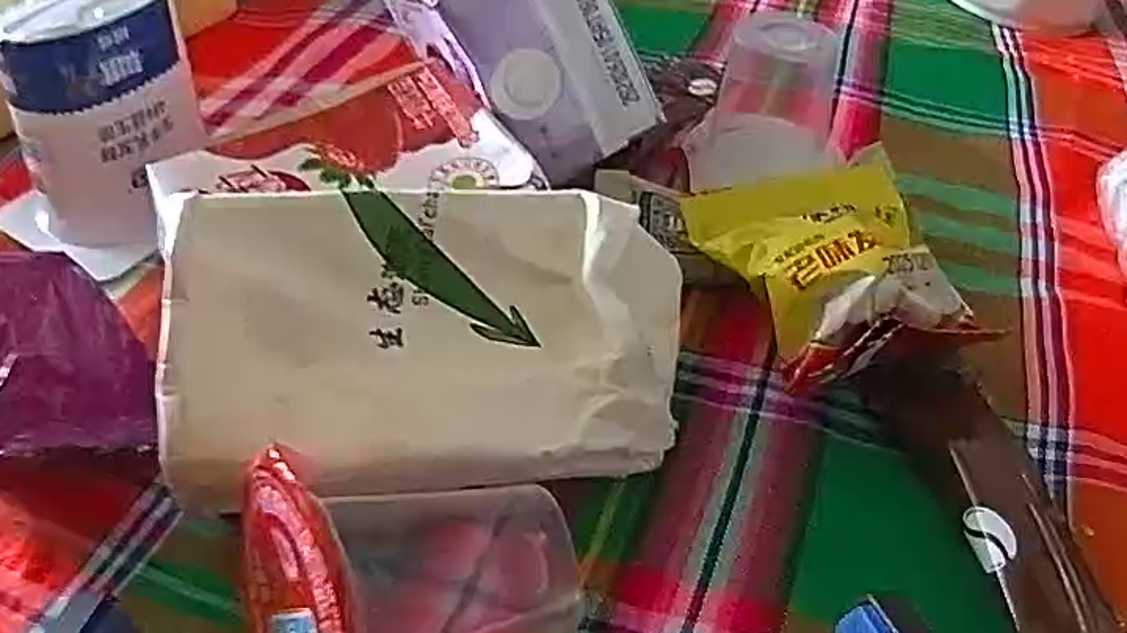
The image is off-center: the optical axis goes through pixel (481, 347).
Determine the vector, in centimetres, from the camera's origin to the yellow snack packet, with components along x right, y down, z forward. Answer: (6.7, -2.0, 17.7)
